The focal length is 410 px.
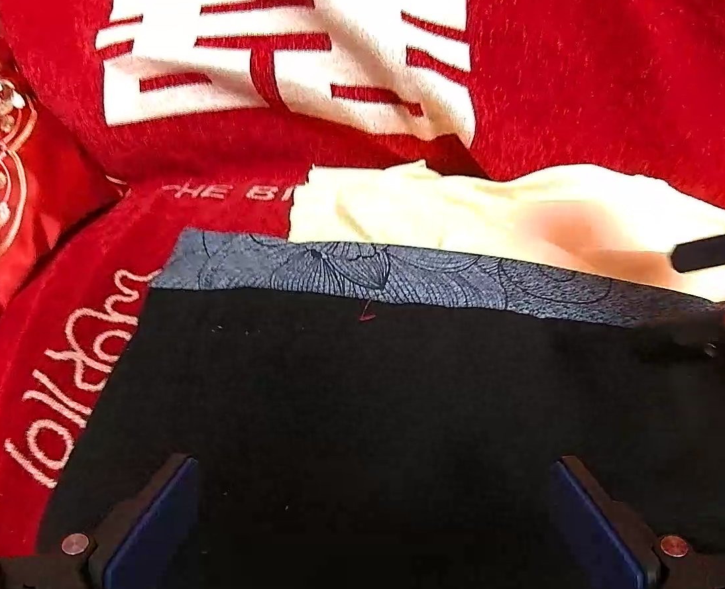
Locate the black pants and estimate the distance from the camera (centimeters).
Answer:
[368,403], 18.9 centimeters

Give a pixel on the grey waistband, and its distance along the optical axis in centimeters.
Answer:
(401, 278), 24.6 centimeters

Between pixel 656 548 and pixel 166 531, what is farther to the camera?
pixel 166 531

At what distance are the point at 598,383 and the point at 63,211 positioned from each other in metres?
0.46

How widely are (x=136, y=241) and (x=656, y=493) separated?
393mm

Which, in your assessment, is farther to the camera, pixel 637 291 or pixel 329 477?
pixel 637 291

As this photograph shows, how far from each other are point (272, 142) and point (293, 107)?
44 mm

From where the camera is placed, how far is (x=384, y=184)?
330 mm

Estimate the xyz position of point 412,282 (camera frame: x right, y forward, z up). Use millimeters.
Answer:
(30, 244, 7)

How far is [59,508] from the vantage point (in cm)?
14.1

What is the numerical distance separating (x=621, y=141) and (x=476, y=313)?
0.23 m

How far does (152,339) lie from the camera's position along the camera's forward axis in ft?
0.71

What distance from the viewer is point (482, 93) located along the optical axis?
286 mm

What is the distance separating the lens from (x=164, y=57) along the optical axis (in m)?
0.29

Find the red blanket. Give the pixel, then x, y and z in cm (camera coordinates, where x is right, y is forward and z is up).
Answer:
[600, 52], at (19.5, 25.9, 21.1)

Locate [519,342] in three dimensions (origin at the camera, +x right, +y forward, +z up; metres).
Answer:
(0.086, 0.212, -0.025)

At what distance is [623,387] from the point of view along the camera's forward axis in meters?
0.19

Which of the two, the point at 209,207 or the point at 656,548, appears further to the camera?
the point at 209,207

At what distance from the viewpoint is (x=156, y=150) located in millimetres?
351

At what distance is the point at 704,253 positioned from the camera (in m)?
0.20
